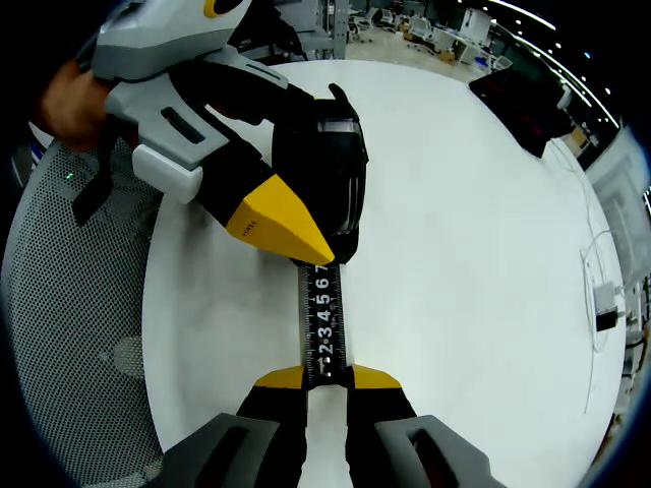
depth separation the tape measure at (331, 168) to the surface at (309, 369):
2 cm
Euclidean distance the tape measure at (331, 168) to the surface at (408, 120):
21 cm
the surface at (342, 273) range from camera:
15 cm
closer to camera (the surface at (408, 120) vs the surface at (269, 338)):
the surface at (269, 338)
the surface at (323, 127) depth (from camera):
8 cm
